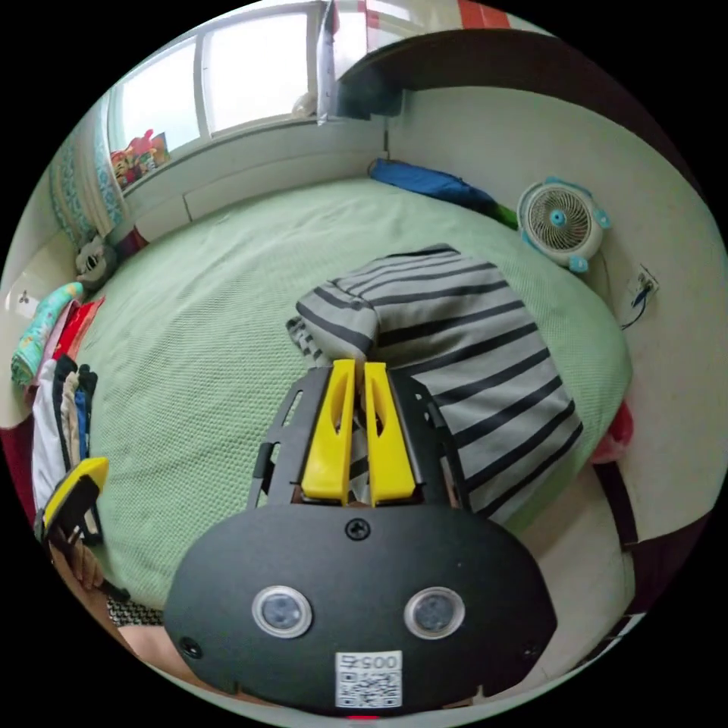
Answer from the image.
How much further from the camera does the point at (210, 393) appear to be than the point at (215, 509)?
0.07 m.

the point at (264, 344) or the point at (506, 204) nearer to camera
The point at (264, 344).

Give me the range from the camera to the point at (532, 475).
0.15 m.

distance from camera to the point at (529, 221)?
0.45 m.

